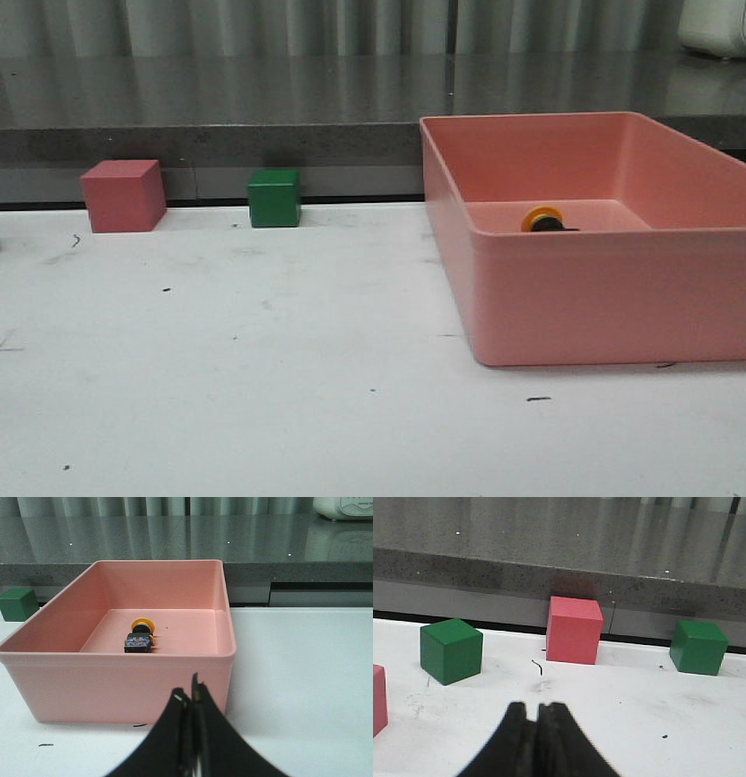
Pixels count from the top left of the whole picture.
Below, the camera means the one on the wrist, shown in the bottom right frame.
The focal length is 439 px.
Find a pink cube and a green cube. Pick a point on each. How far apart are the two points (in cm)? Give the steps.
Pink cube: pixel (575, 629), depth ~ 50.8 cm
Green cube: pixel (699, 648), depth ~ 52.4 cm
Difference in the image plane ~ 15.0 cm
Depth difference = 52.4 - 50.8 = 1.6 cm
Total distance = sqrt(difference in the image plane**2 + depth difference**2) = sqrt(15.0**2 + 1.6**2) = 15.1 cm
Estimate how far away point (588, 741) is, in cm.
9.8
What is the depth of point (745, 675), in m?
0.551
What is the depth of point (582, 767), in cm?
8.5
